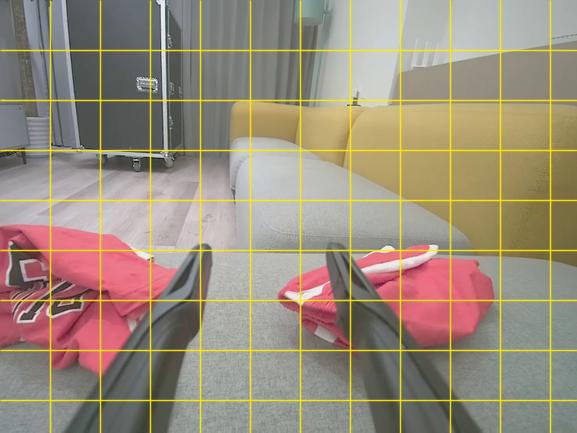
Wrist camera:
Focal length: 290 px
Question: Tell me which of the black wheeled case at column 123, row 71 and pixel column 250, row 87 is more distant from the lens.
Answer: pixel column 250, row 87

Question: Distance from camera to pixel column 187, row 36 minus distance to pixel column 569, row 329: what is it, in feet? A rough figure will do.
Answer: 9 feet

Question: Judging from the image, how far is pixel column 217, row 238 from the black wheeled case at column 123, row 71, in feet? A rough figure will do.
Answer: 5 feet

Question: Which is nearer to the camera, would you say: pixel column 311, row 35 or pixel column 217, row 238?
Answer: pixel column 217, row 238

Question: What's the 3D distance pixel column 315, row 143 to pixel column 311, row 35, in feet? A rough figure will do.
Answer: 6 feet

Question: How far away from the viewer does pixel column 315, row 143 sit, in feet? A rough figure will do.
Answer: 7 feet

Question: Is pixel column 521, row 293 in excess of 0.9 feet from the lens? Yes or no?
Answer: yes

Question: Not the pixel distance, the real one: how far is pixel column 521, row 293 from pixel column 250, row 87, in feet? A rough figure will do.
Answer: 11 feet

